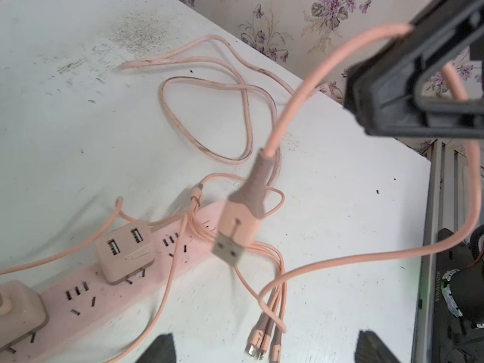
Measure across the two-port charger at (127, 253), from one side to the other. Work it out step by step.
Physical span ≈ 4.0 cm
Edge pixels: (114, 230), (137, 271)
Span in pixels = √((137 - 114)² + (271 - 230)²) = 47 px
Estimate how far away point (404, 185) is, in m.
0.49
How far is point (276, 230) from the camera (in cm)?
36.4
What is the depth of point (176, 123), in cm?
39.3
